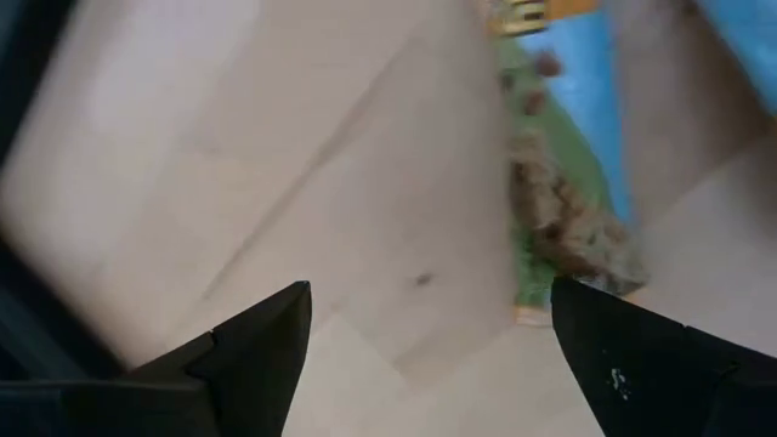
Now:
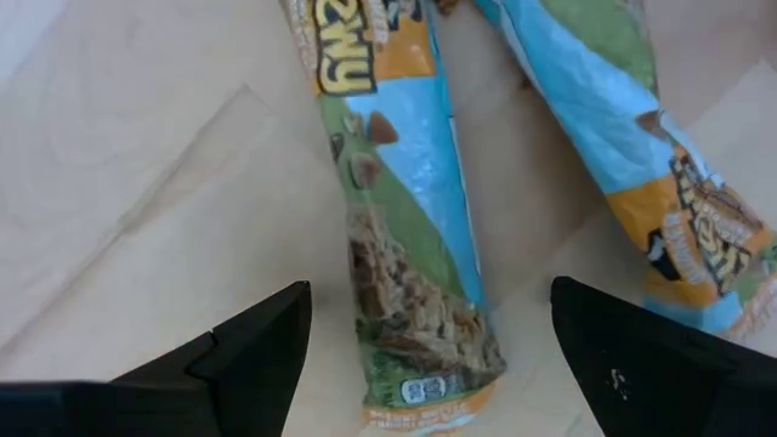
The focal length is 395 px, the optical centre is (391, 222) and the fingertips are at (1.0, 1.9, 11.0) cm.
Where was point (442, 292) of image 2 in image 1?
[595, 207]
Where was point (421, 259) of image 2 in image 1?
[578, 176]
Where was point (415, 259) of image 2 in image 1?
[573, 176]
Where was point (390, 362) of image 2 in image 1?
[541, 266]
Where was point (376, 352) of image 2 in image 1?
[529, 257]
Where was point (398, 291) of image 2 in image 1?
[556, 204]
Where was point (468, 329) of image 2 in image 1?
[616, 241]
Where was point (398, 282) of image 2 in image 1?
[557, 195]
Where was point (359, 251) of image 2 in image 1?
[521, 170]
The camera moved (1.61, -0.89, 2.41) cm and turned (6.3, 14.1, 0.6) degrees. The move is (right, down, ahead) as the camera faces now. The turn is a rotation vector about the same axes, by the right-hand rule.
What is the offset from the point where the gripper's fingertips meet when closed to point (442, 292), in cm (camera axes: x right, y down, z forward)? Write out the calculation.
Same point in image 1: (595, 207)
Lens distortion: small
Without the rotation = (595, 207) rotated by (-6.3, -14.1, -0.6) degrees = (484, 249)
Disparity in y = 249 − 292 = -43 px
Pixels from centre = 249 − 222 = 27 px
Depth = (focal length × move down − pixels from centre × move ahead) ÷ disparity = (395 × (-0.89) − 27 × 2.41) ÷ (-43) = (-351.55 − 65.07) ÷ (-43) = -416.62 ÷ (-43) = 9.7 cm
Right of the camera = (x − centre x) × depth ÷ focal length = (442 − 391) × 9.7 ÷ 395 = 1.3 cm
Down from the camera = (y − centre y) × depth ÷ focal length = (292 − 222) × 9.7 ÷ 395 = 1.7 cm
From the fingertips = (right, down, depth) − fingertips = (1.3, 1.7, 9.7) − (1.0, 1.9, 11.0) = (0.3, -0.2, -1.3) cm
Would closing now pinch that exact spot? yes
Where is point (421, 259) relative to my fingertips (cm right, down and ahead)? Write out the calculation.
Same point in image 1: (578, 176)
Lens distortion: small
Without the rotation = (578, 176) rotated by (-6.3, -14.1, -0.6) degrees = (468, 220)
Disparity in x = 468 − 421 = 47 px
Pixels from centre = 468 − 391 = 77 px
Depth = (focal length × move right − pixels from centre × move ahead) ÷ disparity = (395 × 1.61 − 77 × 2.41) ÷ 47 = (635.95 − 185.57) ÷ 47 = 450.38 ÷ 47 = 9.6 cm
Right of the camera = (x − centre x) × depth ÷ focal length = (421 − 391) × 9.6 ÷ 395 = 0.7 cm
Down from the camera = (y − centre y) × depth ÷ focal length = (259 − 222) × 9.6 ÷ 395 = 0.9 cm
From the fingertips = (right, down, depth) − fingertips = (0.7, 0.9, 9.6) − (1.0, 1.9, 11.0) = (-0.3, -1.0, -1.4) cm
Would closing now pinch that exact spot? maybe
